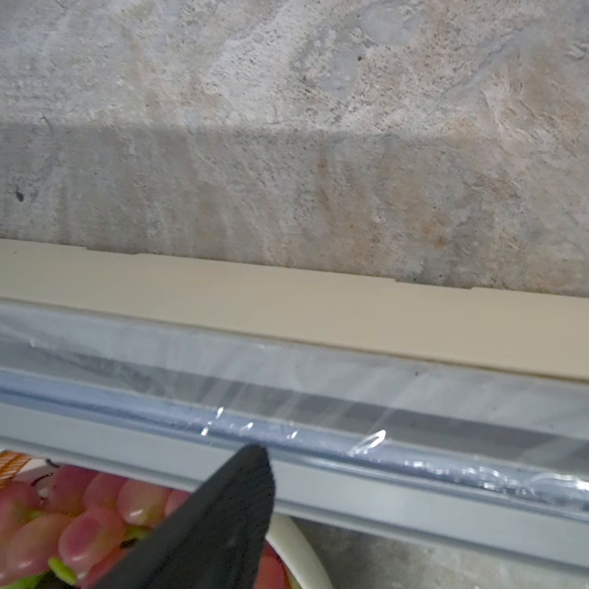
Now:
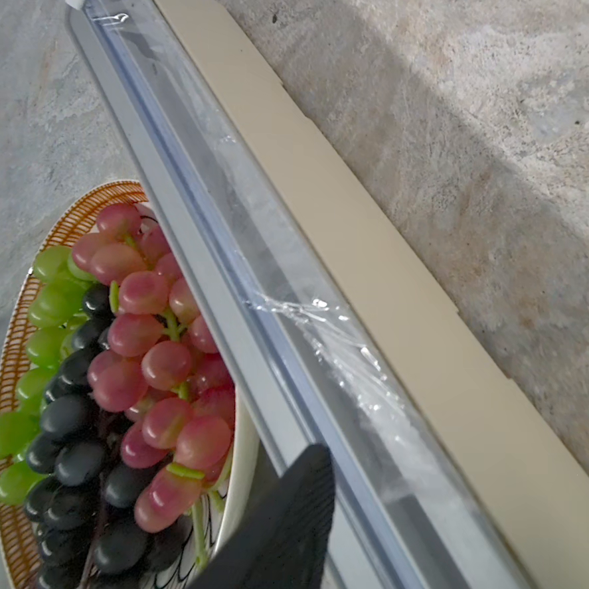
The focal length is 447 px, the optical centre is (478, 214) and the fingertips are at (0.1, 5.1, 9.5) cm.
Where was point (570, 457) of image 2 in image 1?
[545, 295]
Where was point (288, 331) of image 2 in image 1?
[257, 410]
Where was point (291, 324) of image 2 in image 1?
[255, 402]
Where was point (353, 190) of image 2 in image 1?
[225, 270]
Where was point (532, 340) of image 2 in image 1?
[453, 250]
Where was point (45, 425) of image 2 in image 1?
out of view
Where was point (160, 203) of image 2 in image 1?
[38, 442]
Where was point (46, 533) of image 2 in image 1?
out of view
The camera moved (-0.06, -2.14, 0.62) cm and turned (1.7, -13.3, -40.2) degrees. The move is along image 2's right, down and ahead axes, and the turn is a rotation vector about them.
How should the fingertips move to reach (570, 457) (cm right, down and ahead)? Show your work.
Match in image 1: (545, 295)
Lens distortion: small, but non-square pixels can throw off triangulation
Depth by eye ≈ 14.8 cm
Right of the camera ≈ 3.1 cm
Down from the camera ≈ 7.5 cm
Offset = (right, down, depth) − fingertips = (3.1, 7.5, 14.8) − (0.1, 5.1, 9.5) = (3.0, 2.4, 5.3) cm
Is that point where the fingertips would close? no
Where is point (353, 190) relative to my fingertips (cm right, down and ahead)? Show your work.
Match in image 1: (225, 270)
Lens distortion: small, but non-square pixels can throw off triangulation
Depth by eye ≈ 19.0 cm
Right of the camera = (x − centre x) × depth ÷ focal length = (353 − 478) × 19.0 ÷ 447 = -5.3 cm
Down from the camera = (y − centre y) × depth ÷ focal length = (190 − 214) × 19.0 ÷ 447 = -1.0 cm
Offset = (right, down, depth) − fingertips = (-5.3, -1.0, 19.0) − (0.1, 5.1, 9.5) = (-5.4, -6.1, 9.5) cm
Is that point where the fingertips would close? no
